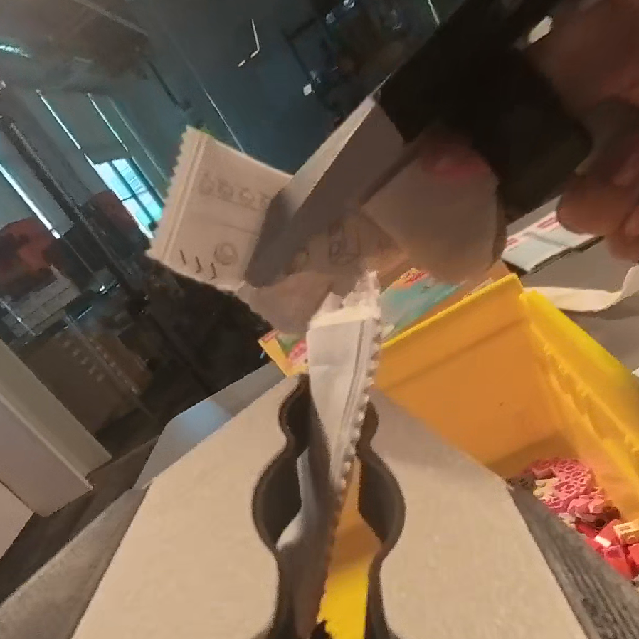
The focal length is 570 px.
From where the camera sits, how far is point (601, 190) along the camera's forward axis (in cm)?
17.8

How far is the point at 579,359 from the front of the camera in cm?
23.3

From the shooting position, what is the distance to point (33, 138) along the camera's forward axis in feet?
17.620

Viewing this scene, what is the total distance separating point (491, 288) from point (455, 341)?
34 mm

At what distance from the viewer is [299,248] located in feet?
0.594

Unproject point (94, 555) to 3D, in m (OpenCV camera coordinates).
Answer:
(-0.032, 0.035, 0.078)

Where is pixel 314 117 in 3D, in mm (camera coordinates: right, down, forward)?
(-11, -1507, 5060)

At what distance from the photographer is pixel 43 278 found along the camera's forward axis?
376.0cm

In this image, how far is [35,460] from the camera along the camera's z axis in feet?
10.522

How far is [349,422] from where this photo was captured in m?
0.109

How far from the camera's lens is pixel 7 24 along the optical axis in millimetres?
4920

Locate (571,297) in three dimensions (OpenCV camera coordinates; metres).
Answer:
(0.204, -0.011, 0.469)

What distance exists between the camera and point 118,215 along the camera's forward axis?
510.1 cm
